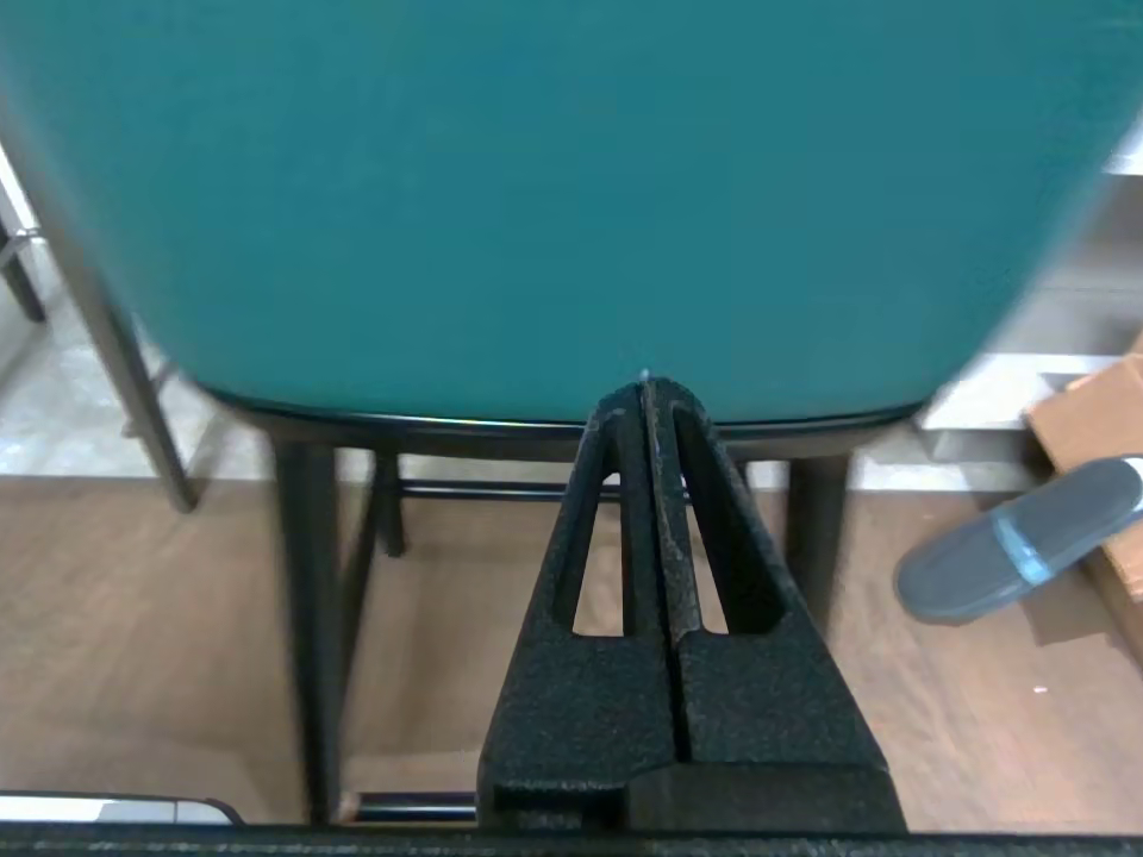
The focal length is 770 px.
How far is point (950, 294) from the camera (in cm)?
25.5
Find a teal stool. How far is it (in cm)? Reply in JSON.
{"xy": [438, 210], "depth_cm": 21.6}
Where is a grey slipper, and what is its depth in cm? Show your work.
Location: (967, 573)
Opposite edges: (1016, 498), (1054, 575)
Apparent span = sqrt((1054 - 1016)^2 + (575 - 498)^2) = 86 px
Actual span: about 9.9 cm
Depth = focal length * actual span / apparent span = 770 * 9.9 / 86 = 88.6 cm
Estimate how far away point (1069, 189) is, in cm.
23.0
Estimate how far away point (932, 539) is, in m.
0.946
